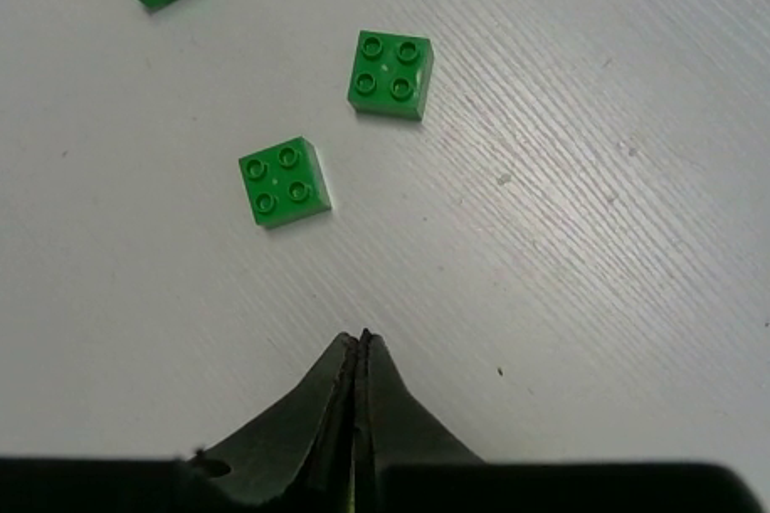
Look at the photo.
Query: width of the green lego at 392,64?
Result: 1.3 inches.
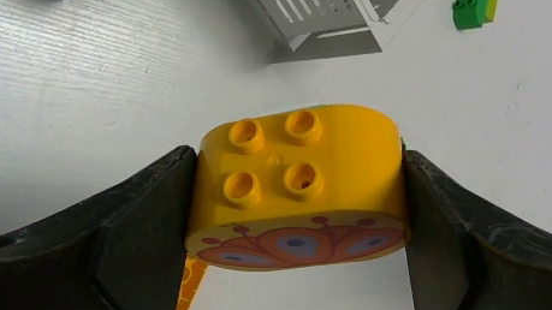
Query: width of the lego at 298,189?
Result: 2.2 inches.
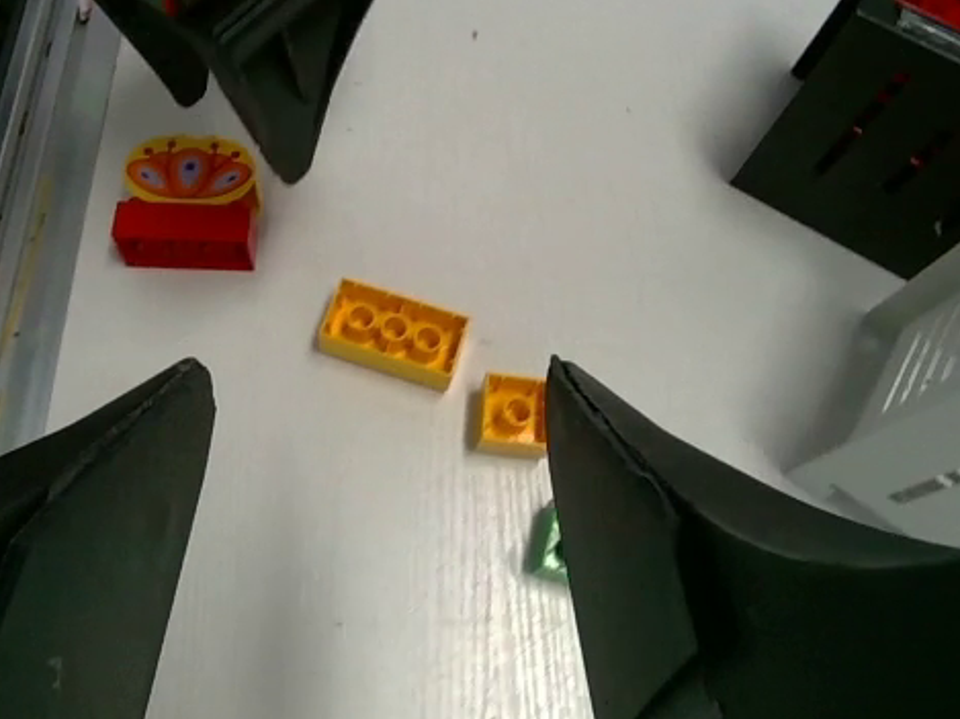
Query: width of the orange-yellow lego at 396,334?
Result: 1.4 inches.
